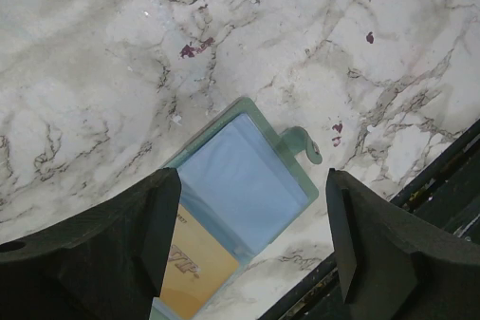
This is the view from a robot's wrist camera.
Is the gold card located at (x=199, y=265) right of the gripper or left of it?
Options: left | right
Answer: left
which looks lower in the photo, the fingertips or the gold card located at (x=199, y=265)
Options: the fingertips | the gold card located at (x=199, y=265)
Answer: the gold card located at (x=199, y=265)
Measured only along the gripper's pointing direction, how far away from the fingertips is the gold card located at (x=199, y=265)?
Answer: 0.016 m.
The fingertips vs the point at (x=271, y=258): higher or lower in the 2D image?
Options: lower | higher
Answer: higher
